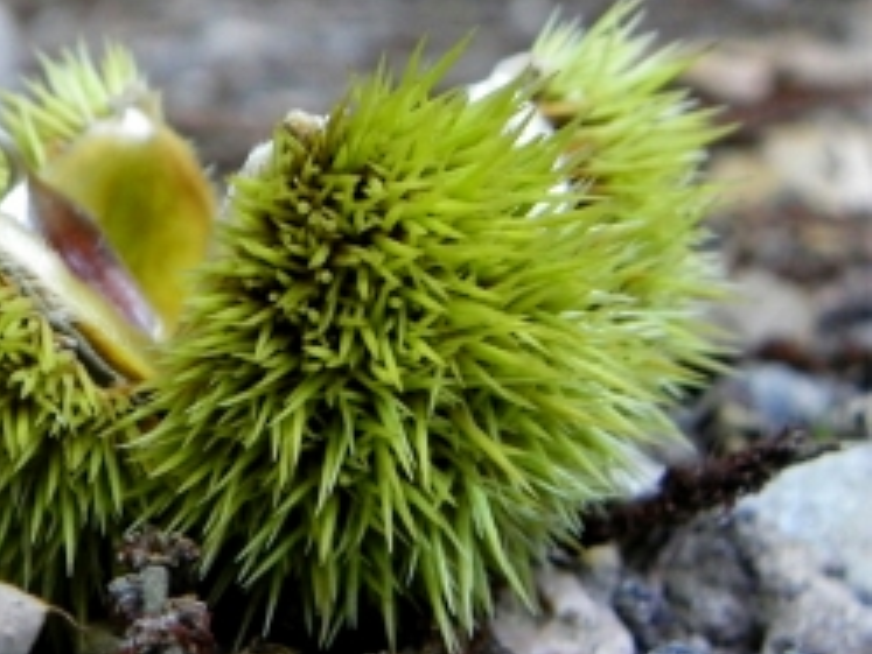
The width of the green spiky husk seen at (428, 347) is 4 cm.
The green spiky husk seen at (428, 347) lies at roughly 18 cm from the camera.
